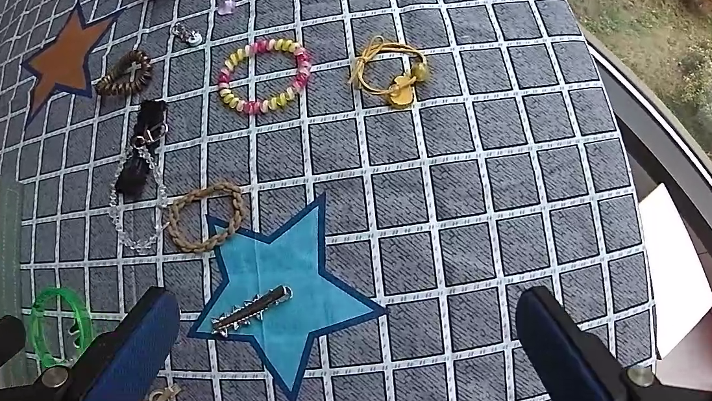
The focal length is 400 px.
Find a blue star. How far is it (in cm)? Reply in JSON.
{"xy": [253, 262], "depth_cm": 26.4}
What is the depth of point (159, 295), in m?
0.098
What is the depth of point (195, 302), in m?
0.262
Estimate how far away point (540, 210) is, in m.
0.250
